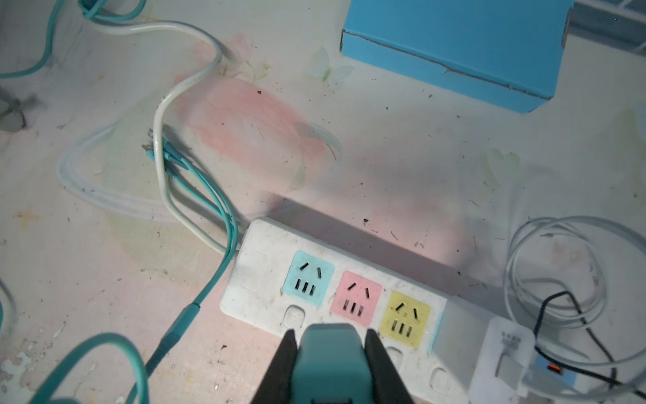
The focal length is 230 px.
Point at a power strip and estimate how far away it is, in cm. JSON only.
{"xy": [299, 283], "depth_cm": 18.6}
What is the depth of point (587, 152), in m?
0.230
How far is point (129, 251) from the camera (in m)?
0.216
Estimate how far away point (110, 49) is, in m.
0.235
